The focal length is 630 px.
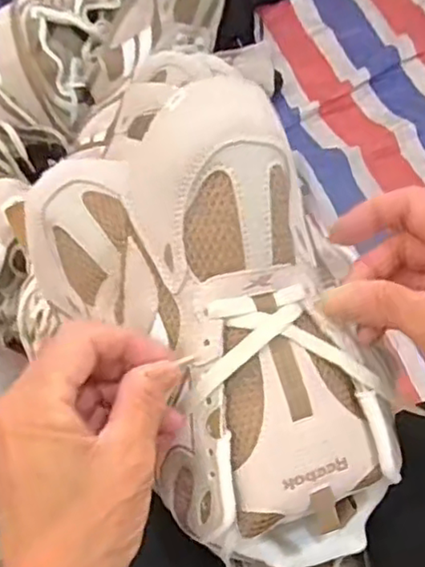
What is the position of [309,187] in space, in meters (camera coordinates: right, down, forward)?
(0.162, -0.144, 1.070)

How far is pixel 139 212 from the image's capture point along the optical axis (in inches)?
12.26

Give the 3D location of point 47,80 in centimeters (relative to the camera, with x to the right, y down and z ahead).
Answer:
(-18.0, -21.6, 84.2)

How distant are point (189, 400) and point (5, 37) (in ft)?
2.17

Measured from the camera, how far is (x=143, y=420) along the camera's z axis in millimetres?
262

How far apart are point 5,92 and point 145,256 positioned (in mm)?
587

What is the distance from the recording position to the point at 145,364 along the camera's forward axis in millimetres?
280

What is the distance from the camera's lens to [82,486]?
0.23 metres

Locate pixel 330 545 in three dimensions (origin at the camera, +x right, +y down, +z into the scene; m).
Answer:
(0.065, 0.146, 0.322)

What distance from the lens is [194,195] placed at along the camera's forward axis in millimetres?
298

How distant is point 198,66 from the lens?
0.81 meters

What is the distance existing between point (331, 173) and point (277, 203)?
804mm

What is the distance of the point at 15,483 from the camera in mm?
233

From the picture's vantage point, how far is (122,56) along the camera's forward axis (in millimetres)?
852

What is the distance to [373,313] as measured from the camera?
0.29 m
